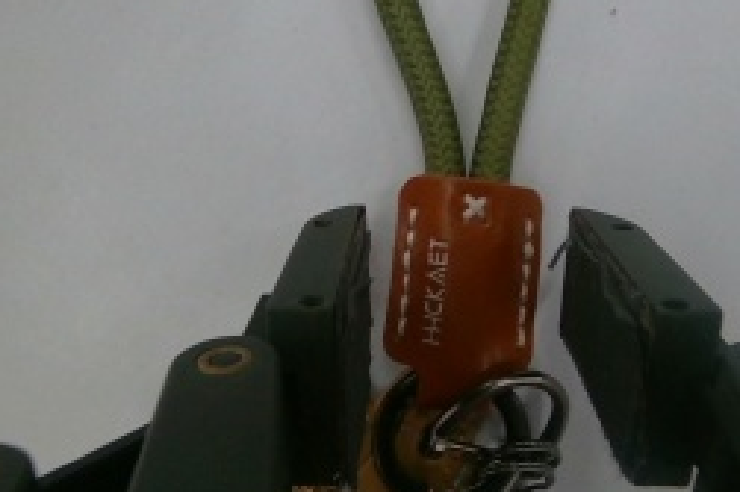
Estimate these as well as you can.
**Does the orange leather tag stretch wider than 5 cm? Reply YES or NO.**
NO

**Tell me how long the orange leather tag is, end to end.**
approximately 3.8 cm

